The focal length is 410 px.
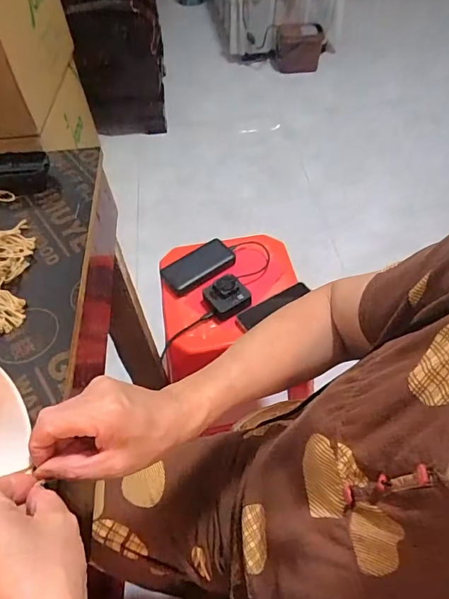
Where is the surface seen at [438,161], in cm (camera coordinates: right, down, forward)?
(114.4, -74.0, 219.6)

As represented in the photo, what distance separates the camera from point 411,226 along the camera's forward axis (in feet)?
6.234

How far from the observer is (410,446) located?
24.6 centimetres

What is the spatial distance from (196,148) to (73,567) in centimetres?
201.4

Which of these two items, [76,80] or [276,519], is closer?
[276,519]

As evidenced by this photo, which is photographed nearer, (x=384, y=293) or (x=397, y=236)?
(x=384, y=293)

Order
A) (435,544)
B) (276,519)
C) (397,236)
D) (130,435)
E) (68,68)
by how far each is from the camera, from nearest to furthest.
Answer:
(435,544) < (130,435) < (276,519) < (68,68) < (397,236)

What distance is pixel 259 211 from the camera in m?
2.015

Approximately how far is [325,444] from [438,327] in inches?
4.62

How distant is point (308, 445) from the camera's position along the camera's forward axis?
331 millimetres

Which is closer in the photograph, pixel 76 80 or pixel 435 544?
pixel 435 544

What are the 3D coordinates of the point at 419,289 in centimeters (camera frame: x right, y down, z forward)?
(14.9, -0.8, 31.4)

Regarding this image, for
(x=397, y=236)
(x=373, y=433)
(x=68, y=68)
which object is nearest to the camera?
(x=373, y=433)

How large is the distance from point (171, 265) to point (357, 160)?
1.760 meters

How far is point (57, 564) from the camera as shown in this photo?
0.227 m

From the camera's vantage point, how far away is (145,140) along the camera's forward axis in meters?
2.069

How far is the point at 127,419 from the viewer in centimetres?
30.8

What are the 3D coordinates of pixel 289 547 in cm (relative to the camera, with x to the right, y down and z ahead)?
(4.9, 18.8, 31.4)

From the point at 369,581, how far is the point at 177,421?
0.172 metres

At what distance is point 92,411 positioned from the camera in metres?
0.295

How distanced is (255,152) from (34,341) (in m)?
1.900

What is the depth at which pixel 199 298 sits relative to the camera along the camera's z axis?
858 millimetres

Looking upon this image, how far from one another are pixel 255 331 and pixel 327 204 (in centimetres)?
177.9
